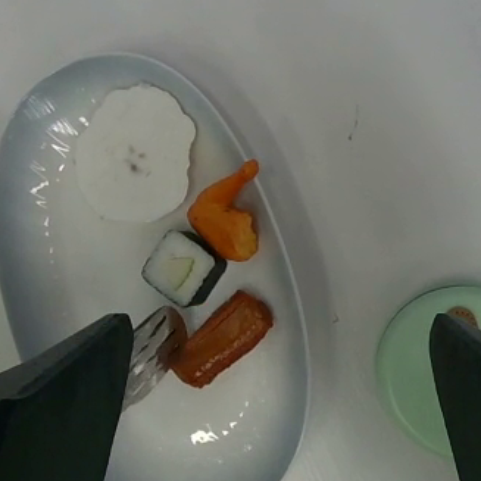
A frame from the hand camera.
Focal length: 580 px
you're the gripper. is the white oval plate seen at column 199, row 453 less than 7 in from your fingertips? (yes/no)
no
